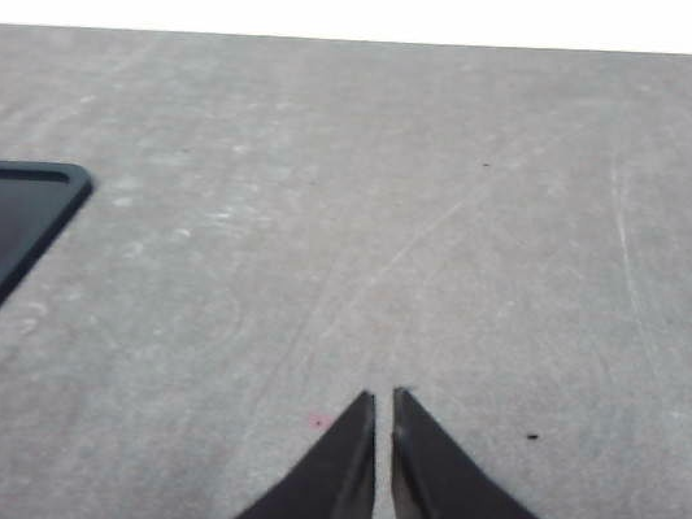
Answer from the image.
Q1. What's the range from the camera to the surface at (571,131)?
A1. About 484 millimetres

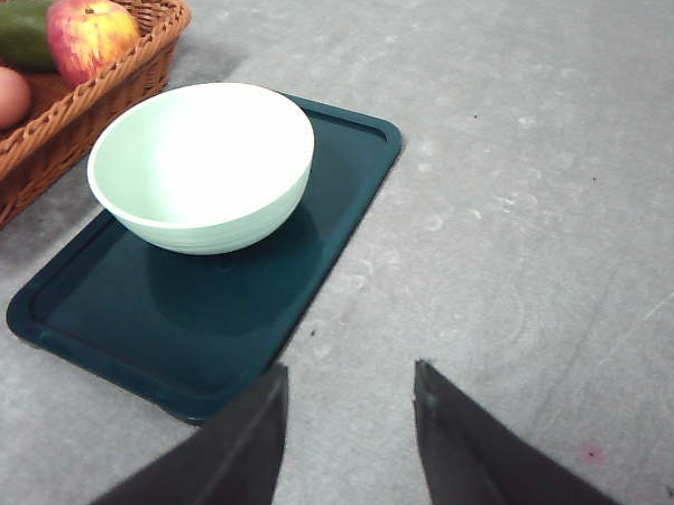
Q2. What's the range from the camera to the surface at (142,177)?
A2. About 325 millimetres

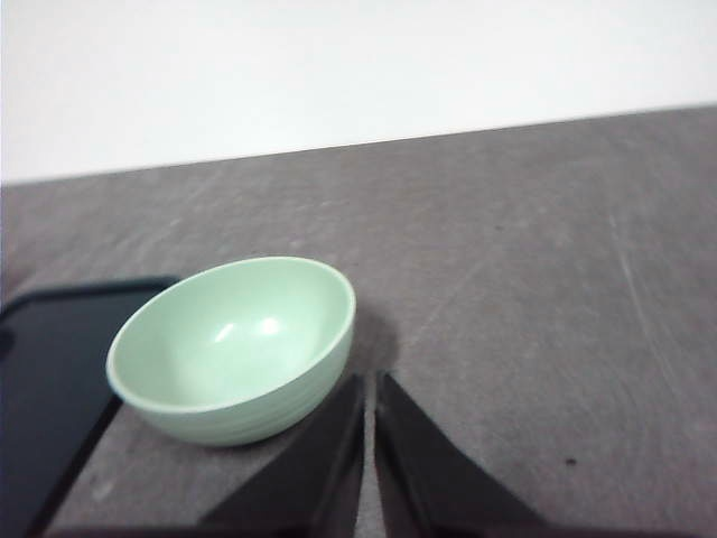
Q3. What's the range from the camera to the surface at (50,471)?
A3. About 276 millimetres

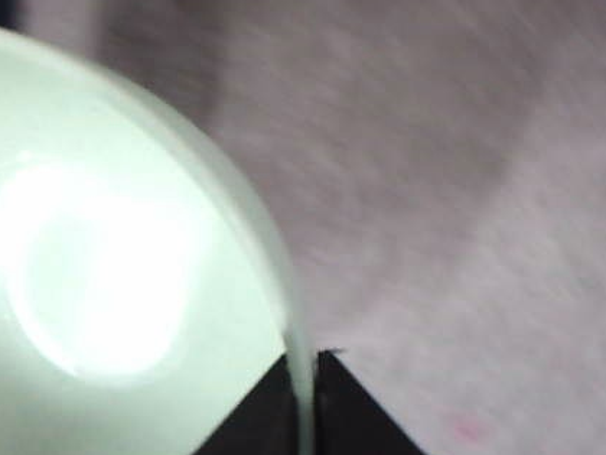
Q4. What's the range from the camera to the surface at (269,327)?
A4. About 163 millimetres

